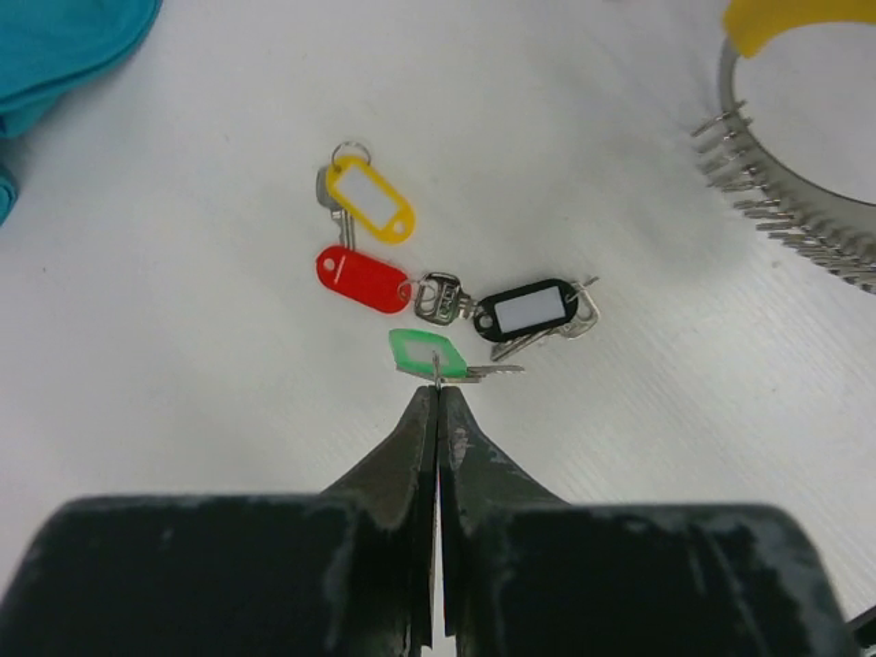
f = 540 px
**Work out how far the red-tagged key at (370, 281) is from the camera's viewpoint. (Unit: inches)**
9.9 inches

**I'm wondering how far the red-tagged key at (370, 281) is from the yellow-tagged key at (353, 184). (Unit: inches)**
1.8 inches

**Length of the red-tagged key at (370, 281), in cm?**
4.8 centimeters

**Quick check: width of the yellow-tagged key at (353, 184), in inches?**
0.9 inches

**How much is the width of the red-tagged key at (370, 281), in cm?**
2.1 centimeters

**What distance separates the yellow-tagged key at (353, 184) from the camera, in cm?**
24.7 centimeters

